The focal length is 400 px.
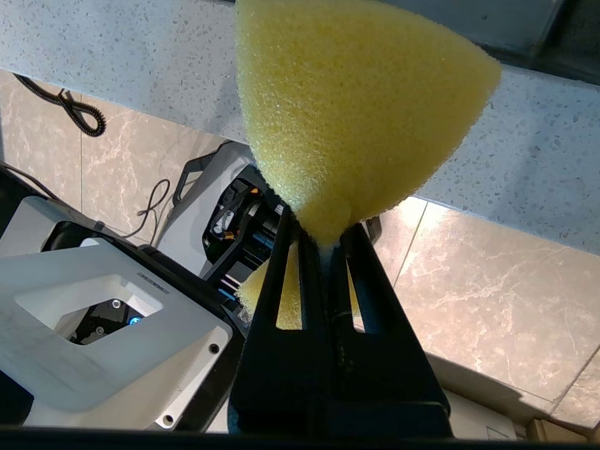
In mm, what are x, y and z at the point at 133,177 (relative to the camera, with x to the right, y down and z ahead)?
(-603, -173, 1426)

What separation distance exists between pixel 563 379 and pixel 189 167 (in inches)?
49.40

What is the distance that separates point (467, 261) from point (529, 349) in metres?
0.332

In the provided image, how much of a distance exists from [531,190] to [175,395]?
38.9 centimetres

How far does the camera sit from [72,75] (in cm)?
35.7

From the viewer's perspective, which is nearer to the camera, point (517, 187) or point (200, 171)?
point (517, 187)

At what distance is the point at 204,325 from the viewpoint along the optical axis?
41.0 centimetres

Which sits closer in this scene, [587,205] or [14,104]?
[587,205]

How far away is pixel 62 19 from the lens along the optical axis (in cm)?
33.8

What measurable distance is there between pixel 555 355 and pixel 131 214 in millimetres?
1469

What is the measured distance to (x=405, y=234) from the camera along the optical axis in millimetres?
1222

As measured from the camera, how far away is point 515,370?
49.70 inches

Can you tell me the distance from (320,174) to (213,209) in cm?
101.8

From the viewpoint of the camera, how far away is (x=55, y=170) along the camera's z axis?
1.527 m

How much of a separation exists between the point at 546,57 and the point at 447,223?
0.812m

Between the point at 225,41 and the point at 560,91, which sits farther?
the point at 225,41

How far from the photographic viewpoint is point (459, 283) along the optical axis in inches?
48.12

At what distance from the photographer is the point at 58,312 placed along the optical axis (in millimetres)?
333

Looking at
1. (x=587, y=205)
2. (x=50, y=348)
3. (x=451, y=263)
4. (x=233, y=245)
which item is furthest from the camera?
(x=451, y=263)

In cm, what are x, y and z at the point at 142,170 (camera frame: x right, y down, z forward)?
(-55.9, -19.4, 140.3)

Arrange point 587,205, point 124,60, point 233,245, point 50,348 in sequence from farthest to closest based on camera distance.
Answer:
point 233,245 → point 124,60 → point 587,205 → point 50,348

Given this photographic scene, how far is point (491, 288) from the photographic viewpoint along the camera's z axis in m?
1.200

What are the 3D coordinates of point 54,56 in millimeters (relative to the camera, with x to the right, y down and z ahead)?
(-225, -154, 355)
